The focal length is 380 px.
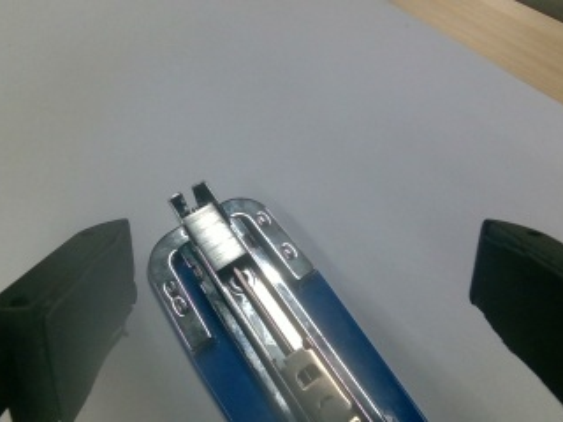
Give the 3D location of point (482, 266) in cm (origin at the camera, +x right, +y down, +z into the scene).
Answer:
(4.7, 1.3, 9.0)

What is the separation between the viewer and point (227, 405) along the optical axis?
12.4 centimetres

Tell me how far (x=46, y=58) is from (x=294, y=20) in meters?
0.164

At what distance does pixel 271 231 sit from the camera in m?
0.149

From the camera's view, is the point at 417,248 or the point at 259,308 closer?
the point at 259,308

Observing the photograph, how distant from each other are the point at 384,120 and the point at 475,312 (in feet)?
0.339

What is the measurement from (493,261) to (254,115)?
14.9 cm

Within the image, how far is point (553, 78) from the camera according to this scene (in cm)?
24.5

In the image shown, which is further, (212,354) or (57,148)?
(57,148)

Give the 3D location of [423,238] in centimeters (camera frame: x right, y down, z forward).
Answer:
(6.0, 1.2, 16.4)

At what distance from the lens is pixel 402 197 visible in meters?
0.175

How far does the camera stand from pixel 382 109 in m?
0.205

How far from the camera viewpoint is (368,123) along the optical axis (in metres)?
0.200

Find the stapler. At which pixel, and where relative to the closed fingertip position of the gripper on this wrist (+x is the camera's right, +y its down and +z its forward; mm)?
(248, 298), offset (-15, 22, 10)

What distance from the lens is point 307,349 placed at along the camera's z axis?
0.369ft

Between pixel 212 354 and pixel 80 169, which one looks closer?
pixel 212 354

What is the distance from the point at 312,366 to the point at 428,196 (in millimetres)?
102

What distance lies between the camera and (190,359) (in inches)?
5.44
